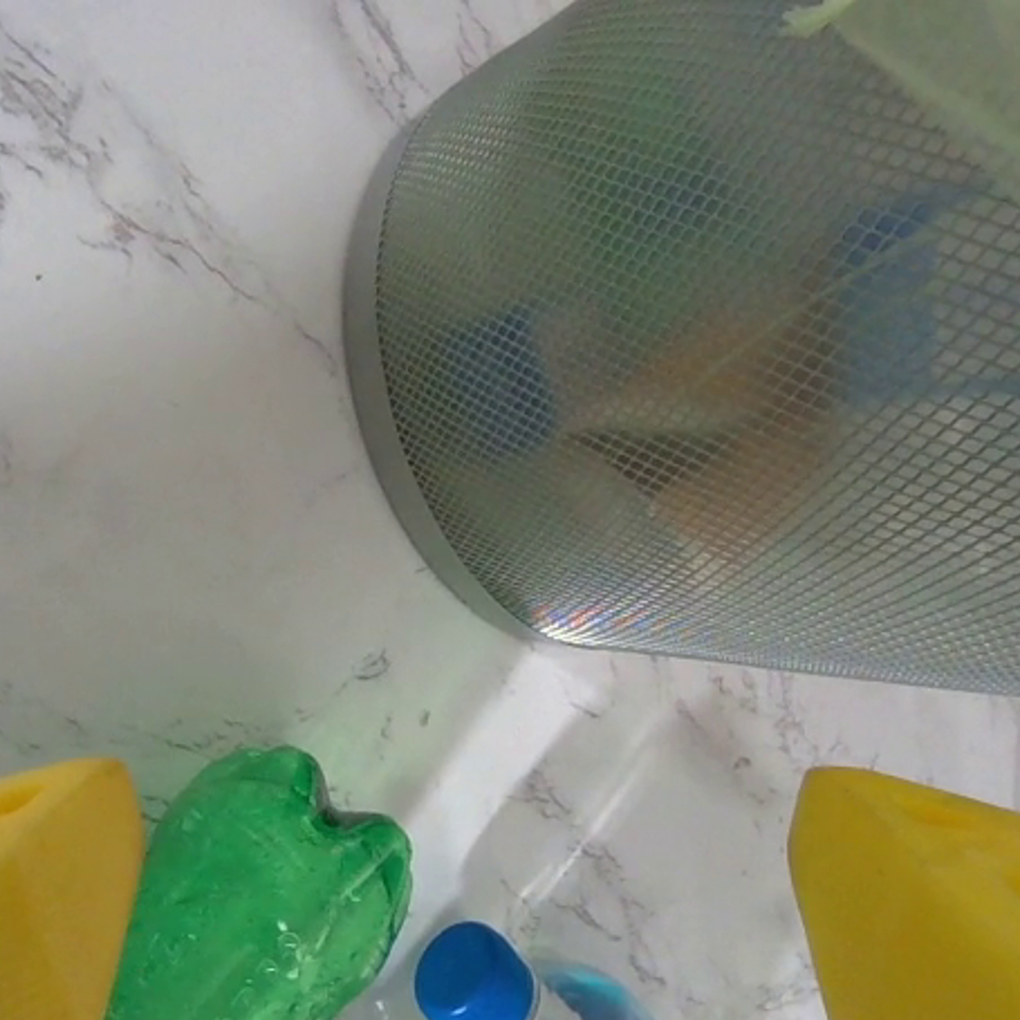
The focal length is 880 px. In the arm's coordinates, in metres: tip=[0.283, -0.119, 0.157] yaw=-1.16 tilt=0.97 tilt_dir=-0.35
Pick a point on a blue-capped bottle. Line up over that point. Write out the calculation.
Blue-capped bottle: at (536, 1018)
Where the gripper would land: (11, 714)
Offset right in the picture ≈ 0.152 m
Offset up in the picture ≈ -0.099 m
Picture right, in the arm's axes = (cos(yaw), sin(yaw)) = (cos(-1.16), sin(-1.16)) = (0.399, -0.917)
Picture up, in the arm's axes = (-sin(yaw), cos(yaw)) = (0.917, 0.399)
Move = offset right × picture right + offset up × picture up = 0.152 × (0.399, -0.917) + (-0.099) × (0.917, 0.399) = (-0.030, -0.179) m
Target = tip + move = (0.283, -0.119) + (-0.030, -0.179) = (0.253, -0.298) m
Distance to move = √((-0.030)² + (-0.179)²) = 0.181 m
Lined up to begin with (within 0.02 m)? 0.181 ≥ 0.02, so no
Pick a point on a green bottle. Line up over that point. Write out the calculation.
Green bottle: at (272, 895)
Where the gripper would land: (11, 714)
Offset right in the picture ≈ 0.036 m
Offset up in the picture ≈ -0.035 m
Picture right, in the arm's axes = (cos(yaw), sin(yaw)) = (cos(-1.16), sin(-1.16)) = (0.399, -0.917)
Picture up, in the arm's axes = (-sin(yaw), cos(yaw)) = (0.917, 0.399)
Move = offset right × picture right + offset up × picture up = 0.036 × (0.399, -0.917) + (-0.035) × (0.917, 0.399) = (-0.018, -0.047) m
Target = tip + move = (0.283, -0.119) + (-0.018, -0.047) = (0.265, -0.166) m
Distance to move = √((-0.018)² + (-0.047)²) = 0.050 m
Lined up to begin with (within 0.02 m)? 0.050 ≥ 0.02, so no
